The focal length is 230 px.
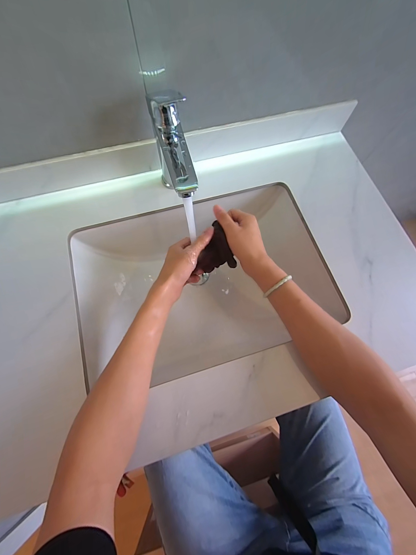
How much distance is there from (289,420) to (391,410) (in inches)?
15.60

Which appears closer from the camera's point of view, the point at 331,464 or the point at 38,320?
the point at 38,320

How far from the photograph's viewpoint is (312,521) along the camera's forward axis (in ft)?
1.52

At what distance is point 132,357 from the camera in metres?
0.31

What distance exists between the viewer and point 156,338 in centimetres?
34.5

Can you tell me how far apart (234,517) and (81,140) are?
2.628 feet

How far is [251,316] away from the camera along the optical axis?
1.584 ft

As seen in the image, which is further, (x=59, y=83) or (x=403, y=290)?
(x=403, y=290)

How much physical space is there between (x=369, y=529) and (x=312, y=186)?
0.69m

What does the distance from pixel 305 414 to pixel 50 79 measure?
0.80m

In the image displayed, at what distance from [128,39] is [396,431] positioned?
0.57 m

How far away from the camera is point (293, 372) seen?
35.6 cm

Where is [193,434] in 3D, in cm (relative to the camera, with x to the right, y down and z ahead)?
(-2.0, 22.5, 32.6)

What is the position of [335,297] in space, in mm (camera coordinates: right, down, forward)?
(231, 35, 412)

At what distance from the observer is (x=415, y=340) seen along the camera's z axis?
1.540ft

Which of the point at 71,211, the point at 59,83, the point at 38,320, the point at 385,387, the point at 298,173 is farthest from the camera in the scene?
the point at 298,173

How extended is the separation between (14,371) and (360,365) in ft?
1.67

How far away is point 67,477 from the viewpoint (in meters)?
0.25

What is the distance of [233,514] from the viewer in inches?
19.44

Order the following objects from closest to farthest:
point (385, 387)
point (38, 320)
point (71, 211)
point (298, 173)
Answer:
point (385, 387)
point (38, 320)
point (71, 211)
point (298, 173)

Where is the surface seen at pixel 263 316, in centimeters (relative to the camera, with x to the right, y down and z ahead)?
(11.6, 8.1, 47.1)

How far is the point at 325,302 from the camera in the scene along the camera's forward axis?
42.9 centimetres

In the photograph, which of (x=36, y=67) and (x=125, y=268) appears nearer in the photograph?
(x=36, y=67)
